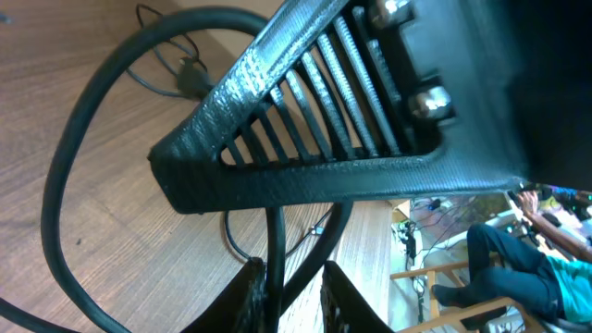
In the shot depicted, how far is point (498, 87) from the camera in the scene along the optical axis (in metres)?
0.06

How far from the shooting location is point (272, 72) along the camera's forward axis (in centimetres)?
6.6

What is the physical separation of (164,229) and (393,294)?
1796mm

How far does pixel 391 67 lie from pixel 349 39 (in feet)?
0.04

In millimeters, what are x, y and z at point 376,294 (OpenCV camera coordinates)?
(153, 243, 571)

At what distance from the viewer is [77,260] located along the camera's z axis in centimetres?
30.4

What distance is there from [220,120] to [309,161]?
23 millimetres

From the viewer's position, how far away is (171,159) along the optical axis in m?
0.07

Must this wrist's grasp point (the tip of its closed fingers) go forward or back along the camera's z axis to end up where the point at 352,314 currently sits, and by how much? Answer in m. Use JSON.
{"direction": "back", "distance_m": 0.034}

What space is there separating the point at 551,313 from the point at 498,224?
2.237ft

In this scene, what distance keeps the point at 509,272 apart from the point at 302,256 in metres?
1.23

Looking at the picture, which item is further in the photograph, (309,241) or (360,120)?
(309,241)

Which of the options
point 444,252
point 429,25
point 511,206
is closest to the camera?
point 429,25

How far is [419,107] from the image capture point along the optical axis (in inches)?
2.53

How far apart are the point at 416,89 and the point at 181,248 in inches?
14.92

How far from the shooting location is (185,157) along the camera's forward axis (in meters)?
0.07

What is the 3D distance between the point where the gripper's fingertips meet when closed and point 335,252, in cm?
48.8

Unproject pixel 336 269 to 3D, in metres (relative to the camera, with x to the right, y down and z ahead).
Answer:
(0.011, 0.028, 0.083)

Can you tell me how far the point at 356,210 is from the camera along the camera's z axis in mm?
681

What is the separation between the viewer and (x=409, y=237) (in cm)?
231.1

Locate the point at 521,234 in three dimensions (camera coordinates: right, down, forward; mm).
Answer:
(1202, 359, 1587)

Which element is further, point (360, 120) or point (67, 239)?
point (67, 239)

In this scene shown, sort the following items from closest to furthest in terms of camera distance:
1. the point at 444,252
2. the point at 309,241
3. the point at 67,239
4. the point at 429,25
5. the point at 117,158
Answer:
the point at 429,25, the point at 67,239, the point at 117,158, the point at 309,241, the point at 444,252

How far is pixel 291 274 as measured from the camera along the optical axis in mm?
471

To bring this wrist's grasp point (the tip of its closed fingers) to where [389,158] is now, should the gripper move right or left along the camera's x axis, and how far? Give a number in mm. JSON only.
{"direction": "right", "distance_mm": 22}

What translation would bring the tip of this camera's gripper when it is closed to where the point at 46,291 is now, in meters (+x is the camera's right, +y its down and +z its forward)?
(-0.232, 0.082, 0.181)

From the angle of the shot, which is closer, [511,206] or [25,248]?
[25,248]
